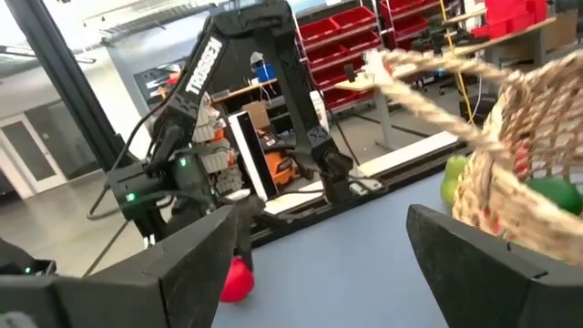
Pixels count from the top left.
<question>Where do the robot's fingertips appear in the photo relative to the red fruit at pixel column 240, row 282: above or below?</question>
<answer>above</answer>
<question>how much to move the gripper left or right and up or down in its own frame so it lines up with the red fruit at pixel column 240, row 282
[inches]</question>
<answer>3.4 in left, 10.0 in down</answer>
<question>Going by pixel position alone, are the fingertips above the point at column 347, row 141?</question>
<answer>no</answer>
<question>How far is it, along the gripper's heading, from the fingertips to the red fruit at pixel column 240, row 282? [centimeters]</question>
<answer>24.7 cm</answer>
